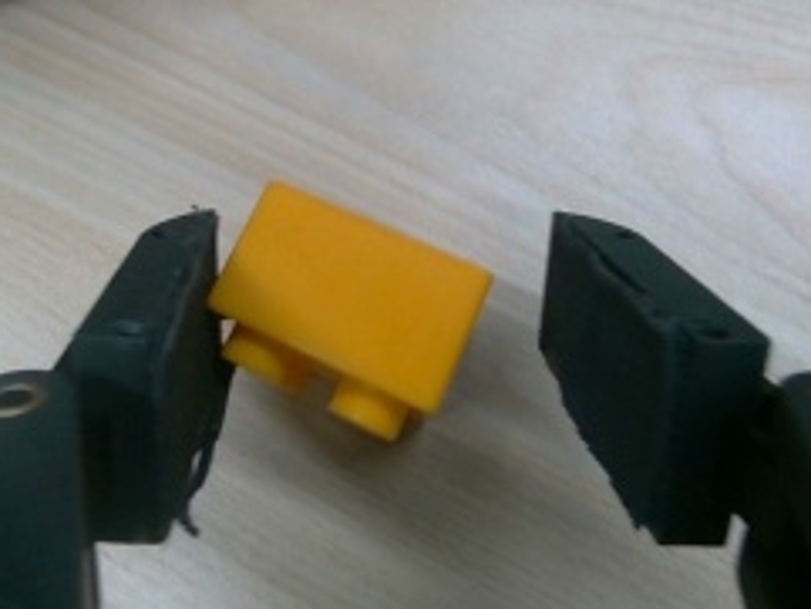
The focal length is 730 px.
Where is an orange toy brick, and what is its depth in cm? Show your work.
Position in the image: (351, 304)
Edges: (228, 265), (457, 363)
Apparent size = √((457 - 228)² + (363 - 265)²) = 249 px
Physical size ≈ 2.9 cm
Distance = focal length × physical size / apparent size = 730 × 2.9 / 249 = 8.5 cm
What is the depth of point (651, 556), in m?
0.108
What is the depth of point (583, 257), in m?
0.085
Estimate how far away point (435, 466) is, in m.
0.114
